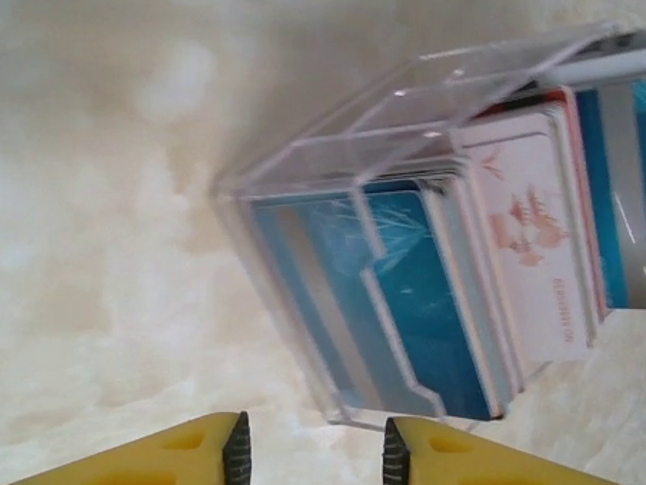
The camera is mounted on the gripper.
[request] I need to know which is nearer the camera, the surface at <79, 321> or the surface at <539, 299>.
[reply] the surface at <79, 321>
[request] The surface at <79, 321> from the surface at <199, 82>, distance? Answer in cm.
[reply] 7.3 cm
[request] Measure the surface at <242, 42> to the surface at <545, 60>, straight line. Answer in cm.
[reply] 8.7 cm
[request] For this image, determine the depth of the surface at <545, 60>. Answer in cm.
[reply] 15.9 cm
